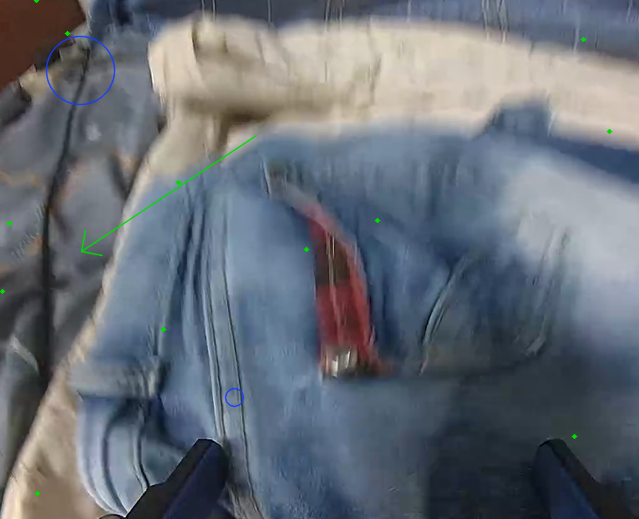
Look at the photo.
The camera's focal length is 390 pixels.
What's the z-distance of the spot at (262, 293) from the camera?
about 134 millimetres
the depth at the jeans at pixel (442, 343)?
about 115 millimetres
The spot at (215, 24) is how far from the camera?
about 285 millimetres
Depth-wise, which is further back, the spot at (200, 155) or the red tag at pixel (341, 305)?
the spot at (200, 155)
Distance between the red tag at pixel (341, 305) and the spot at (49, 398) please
about 156 millimetres
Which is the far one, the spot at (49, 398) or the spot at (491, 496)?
the spot at (49, 398)
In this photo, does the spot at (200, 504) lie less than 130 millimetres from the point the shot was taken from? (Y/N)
Y
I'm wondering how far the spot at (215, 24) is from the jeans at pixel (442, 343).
about 320 millimetres
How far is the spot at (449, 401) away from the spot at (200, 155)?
about 248 millimetres
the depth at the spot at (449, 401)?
about 103 millimetres
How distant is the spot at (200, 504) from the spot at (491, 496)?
about 81 millimetres
